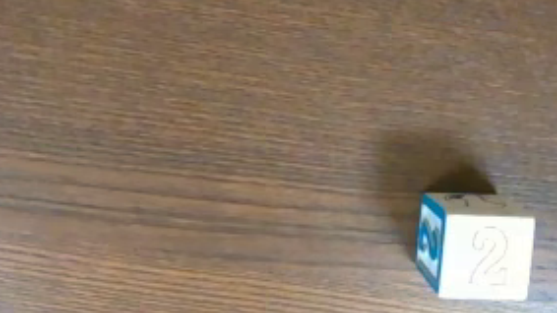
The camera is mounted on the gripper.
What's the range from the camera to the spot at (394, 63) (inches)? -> 9.1 inches from the camera.
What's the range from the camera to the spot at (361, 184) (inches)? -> 9.4 inches from the camera.
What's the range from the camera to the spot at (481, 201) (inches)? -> 9.1 inches from the camera.
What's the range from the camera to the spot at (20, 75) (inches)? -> 8.8 inches from the camera.
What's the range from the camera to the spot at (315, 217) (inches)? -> 9.5 inches from the camera.
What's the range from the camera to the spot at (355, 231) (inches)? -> 9.5 inches from the camera.
